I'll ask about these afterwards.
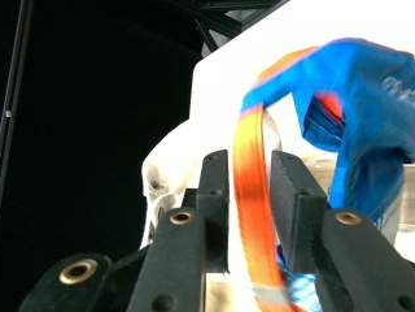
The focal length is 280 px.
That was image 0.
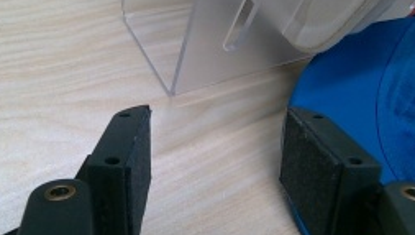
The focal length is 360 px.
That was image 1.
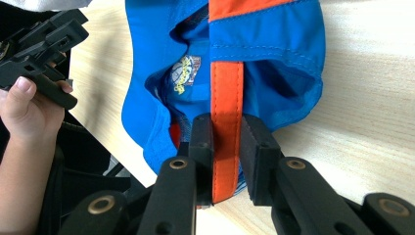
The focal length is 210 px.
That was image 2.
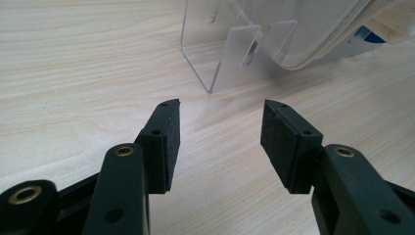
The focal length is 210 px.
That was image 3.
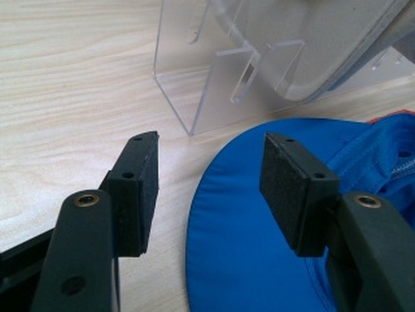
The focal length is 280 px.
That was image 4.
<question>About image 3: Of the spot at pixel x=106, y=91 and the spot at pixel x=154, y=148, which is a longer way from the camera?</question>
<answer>the spot at pixel x=106, y=91</answer>
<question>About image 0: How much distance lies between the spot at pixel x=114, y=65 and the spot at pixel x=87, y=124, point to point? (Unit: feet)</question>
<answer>1.0ft</answer>
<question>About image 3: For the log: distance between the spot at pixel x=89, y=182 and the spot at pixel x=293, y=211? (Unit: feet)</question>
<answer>0.4ft</answer>
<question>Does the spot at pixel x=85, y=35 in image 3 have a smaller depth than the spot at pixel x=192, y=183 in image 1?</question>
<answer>nope</answer>
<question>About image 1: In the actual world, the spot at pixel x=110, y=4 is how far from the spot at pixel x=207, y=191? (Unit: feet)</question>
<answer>0.4ft</answer>
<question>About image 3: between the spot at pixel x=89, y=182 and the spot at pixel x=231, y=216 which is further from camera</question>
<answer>the spot at pixel x=231, y=216</answer>
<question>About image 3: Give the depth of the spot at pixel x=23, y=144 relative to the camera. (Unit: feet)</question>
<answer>0.4ft</answer>
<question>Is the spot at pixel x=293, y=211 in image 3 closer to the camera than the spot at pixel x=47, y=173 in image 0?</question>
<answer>yep</answer>
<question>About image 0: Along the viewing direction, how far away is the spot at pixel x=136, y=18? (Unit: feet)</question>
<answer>4.8ft</answer>
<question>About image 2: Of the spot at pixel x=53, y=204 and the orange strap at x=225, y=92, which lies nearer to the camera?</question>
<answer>the orange strap at x=225, y=92</answer>
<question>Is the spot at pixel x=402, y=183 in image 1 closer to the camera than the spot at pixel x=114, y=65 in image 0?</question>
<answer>yep</answer>
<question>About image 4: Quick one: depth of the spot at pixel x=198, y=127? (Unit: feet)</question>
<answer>0.6ft</answer>
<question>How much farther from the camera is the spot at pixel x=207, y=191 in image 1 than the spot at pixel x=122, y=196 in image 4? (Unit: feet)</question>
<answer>0.3ft</answer>
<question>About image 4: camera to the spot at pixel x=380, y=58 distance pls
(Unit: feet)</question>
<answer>0.8ft</answer>
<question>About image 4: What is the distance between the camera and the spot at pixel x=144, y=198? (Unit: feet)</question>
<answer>0.3ft</answer>
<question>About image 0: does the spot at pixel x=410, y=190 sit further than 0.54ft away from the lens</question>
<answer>yep</answer>
